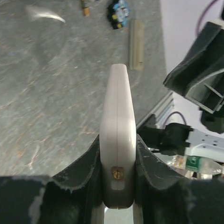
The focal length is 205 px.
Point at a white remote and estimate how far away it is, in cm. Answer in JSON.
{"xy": [118, 101], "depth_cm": 11.1}
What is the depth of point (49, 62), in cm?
33.6
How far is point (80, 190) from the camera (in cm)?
6.1
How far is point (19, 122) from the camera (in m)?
0.30
